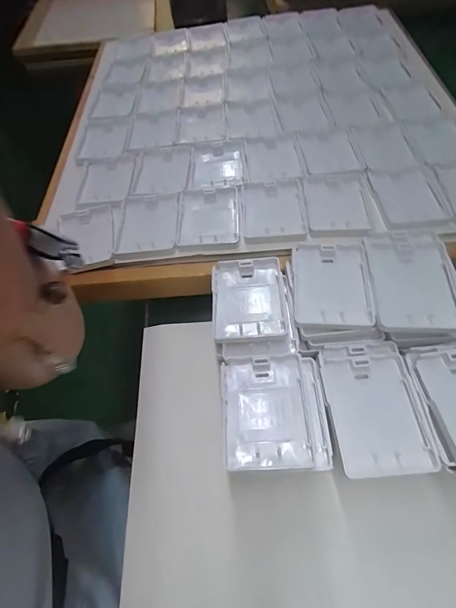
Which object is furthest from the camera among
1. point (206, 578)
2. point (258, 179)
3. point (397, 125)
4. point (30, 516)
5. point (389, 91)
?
point (389, 91)

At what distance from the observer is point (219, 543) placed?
0.910 feet

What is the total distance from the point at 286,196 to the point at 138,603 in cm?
39.7

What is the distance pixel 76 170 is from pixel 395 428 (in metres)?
0.48

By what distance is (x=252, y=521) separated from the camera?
281mm

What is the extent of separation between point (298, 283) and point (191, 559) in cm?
24.7

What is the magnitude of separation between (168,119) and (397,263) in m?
0.39

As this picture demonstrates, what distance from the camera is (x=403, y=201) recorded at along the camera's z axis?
0.37 meters

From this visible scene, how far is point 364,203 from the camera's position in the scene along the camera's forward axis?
36.9 centimetres

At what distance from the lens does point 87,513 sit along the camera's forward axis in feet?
1.01

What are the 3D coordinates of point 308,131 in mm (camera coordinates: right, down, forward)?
(105, -224, 444)

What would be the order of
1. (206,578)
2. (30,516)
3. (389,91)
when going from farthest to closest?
(389,91) > (206,578) > (30,516)

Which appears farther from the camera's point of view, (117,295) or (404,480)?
(117,295)

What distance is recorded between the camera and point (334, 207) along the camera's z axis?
36.8 cm

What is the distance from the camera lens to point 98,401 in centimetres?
47.2

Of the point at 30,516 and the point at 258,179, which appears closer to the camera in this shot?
the point at 30,516

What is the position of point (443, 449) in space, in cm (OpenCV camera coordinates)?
(15.0, 10.2, 23.8)

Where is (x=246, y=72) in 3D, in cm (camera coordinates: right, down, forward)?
(2.8, -36.1, 53.2)

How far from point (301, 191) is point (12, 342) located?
342 millimetres

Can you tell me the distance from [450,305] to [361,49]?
51.4cm

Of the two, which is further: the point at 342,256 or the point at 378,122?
the point at 378,122

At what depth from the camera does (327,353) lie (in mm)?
297

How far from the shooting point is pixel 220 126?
1.504ft
